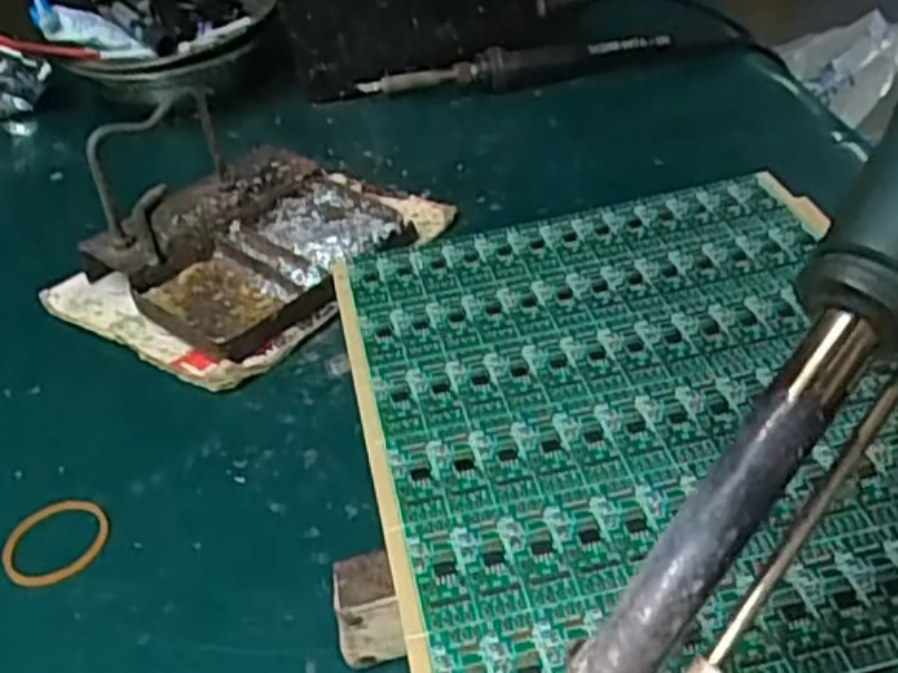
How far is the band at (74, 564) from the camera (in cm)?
30.7
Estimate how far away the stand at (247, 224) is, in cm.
40.2
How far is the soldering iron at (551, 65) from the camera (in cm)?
53.5
